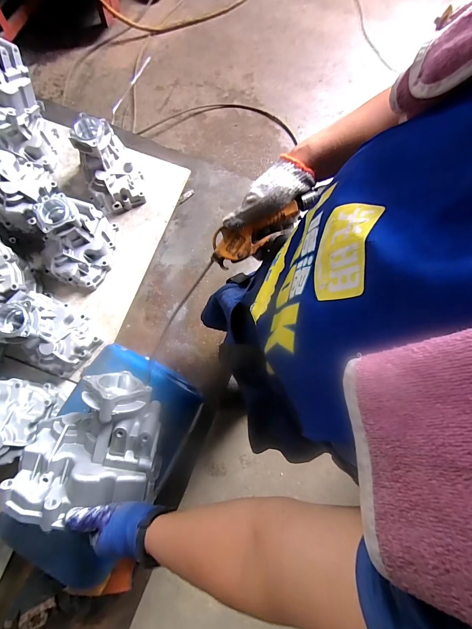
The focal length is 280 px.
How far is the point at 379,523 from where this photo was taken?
117 mm

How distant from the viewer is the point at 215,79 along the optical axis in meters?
1.613

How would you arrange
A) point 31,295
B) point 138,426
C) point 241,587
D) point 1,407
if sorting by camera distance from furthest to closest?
point 31,295 > point 1,407 > point 138,426 > point 241,587

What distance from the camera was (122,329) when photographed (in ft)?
2.824

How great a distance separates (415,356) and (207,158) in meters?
1.637

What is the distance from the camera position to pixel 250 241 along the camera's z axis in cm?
41.7

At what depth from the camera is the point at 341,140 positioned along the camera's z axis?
1.226 ft

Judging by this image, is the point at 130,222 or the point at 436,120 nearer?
the point at 436,120

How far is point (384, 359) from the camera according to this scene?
0.433ft

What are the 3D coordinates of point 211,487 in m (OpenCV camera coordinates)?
(-0.107, 0.725, 1.160)

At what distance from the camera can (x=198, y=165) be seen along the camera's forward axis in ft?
3.292

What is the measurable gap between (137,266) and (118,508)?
69.0 centimetres

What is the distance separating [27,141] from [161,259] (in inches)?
21.24

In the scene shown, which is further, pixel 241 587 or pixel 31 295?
pixel 31 295

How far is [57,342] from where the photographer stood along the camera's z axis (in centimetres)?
72.1

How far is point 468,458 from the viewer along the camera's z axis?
3.98 inches

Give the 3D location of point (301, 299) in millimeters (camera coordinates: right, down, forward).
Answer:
(47, -11, 217)

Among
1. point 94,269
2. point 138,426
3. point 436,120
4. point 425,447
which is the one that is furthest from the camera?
point 94,269

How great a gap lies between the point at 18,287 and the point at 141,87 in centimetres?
135.4

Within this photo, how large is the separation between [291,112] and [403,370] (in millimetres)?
1907

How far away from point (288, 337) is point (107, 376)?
39.7cm

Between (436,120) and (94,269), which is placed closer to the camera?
(436,120)

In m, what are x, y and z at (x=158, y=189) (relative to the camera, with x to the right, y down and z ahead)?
(-0.267, -0.416, 0.956)
